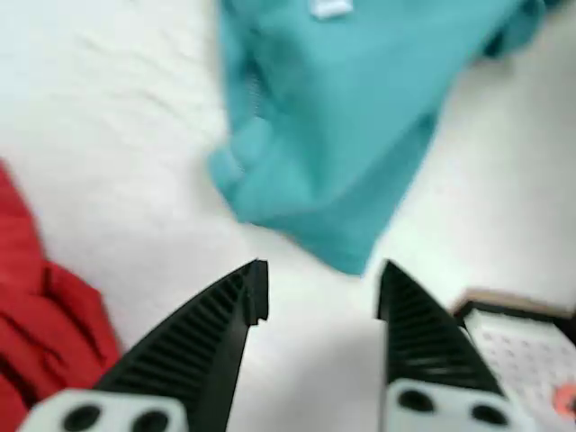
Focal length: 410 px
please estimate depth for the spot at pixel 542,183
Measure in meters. approx. 0.217 meters
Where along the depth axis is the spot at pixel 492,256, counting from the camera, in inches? approx. 9.1 inches
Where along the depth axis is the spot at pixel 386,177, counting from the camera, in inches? approx. 8.3 inches
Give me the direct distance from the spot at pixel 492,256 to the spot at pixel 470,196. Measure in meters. approx. 0.039 meters
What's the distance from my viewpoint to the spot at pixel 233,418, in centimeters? approx. 28.8 centimeters
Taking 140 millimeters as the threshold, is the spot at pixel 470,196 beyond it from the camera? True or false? true
